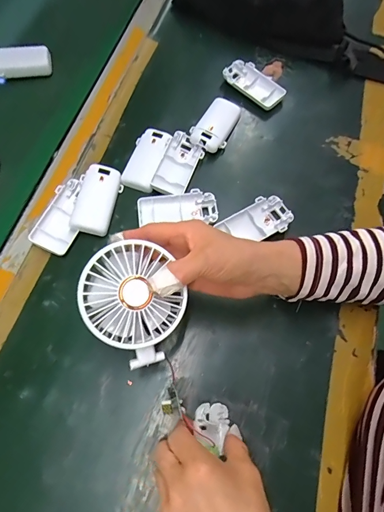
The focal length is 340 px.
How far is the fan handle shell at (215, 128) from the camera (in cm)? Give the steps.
Endpoints: (234, 103), (205, 151)
Real span ≈ 7.6 cm
Apparent span = √((234 - 205)² + (151 - 103)²) = 56 px
Depth = focal length × real span / apparent span = 340 × 7.6 / 56 = 46.1 cm
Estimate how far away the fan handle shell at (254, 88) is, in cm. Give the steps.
Endpoints: (229, 64), (278, 104)
Real span ≈ 9.2 cm
Apparent span = √((278 - 229)² + (104 - 64)²) = 63 px
Depth = focal length × real span / apparent span = 340 × 9.2 / 63 = 49.7 cm
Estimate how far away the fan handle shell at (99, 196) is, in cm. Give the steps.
Endpoints: (108, 166), (86, 233)
Real span ≈ 8.4 cm
Apparent span = √((108 - 86)² + (233 - 166)²) = 71 px
Depth = focal length × real span / apparent span = 340 × 8.4 / 71 = 40.2 cm
